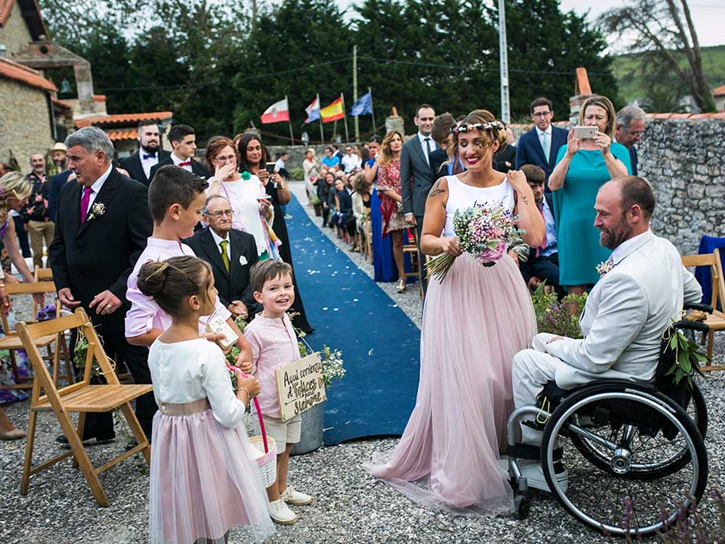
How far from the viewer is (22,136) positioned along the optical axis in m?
21.8

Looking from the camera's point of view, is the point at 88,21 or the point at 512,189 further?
the point at 88,21

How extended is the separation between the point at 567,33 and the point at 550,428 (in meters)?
47.8

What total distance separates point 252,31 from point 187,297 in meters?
48.2

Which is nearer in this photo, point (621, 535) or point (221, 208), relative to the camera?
point (621, 535)

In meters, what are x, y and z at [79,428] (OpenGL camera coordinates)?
(-1.79, -0.99, -4.73)

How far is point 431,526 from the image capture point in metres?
3.81

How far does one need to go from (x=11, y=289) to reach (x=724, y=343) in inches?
255

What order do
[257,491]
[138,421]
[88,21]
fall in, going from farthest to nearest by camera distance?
[88,21], [138,421], [257,491]

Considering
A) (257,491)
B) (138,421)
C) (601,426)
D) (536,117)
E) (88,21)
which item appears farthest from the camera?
(88,21)

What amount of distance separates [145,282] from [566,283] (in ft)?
13.8

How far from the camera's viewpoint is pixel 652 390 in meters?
3.43

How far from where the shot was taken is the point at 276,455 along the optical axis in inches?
154

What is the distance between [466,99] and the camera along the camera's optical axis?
46.9 meters

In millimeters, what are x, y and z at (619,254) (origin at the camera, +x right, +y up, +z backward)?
(1287, 88, -3722)

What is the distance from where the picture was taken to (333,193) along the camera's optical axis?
58.4 ft

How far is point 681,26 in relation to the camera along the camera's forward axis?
34.9m

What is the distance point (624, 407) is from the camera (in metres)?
3.46

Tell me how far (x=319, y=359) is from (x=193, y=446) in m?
1.30

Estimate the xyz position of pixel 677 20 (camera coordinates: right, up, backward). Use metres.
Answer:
(14.82, 11.82, -34.94)

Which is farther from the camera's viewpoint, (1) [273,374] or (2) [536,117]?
(2) [536,117]

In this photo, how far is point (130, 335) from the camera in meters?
3.78

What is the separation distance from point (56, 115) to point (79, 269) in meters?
25.7
